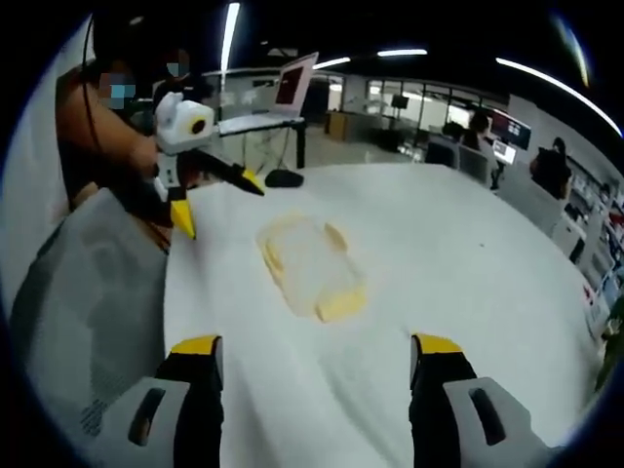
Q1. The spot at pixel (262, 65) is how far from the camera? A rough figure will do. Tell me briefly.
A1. About 147in from the camera.

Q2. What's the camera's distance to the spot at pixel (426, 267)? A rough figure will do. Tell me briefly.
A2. Roughly 12in from the viewpoint.

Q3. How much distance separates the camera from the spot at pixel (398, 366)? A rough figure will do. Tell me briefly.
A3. Maybe 7in.

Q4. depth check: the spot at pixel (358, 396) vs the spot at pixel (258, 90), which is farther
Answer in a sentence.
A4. That's the spot at pixel (258, 90).

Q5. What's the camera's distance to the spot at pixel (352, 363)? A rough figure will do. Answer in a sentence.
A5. It's about 7in away.

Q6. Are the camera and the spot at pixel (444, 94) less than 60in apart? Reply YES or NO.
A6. NO

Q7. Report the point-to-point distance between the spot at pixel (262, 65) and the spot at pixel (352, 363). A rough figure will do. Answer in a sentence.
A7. I get 234in.

